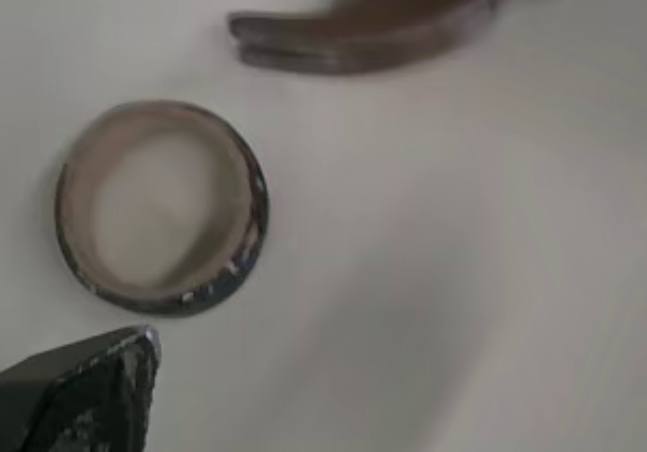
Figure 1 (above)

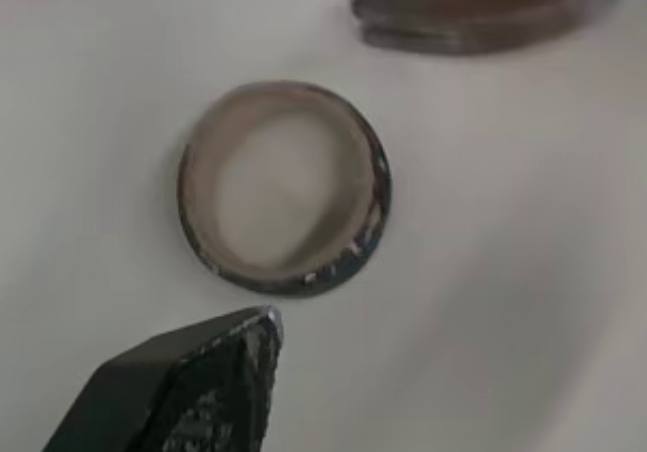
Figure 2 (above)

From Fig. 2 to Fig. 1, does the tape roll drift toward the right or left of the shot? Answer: left
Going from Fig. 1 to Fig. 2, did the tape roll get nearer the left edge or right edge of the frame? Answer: right edge
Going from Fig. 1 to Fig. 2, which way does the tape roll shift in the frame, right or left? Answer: right
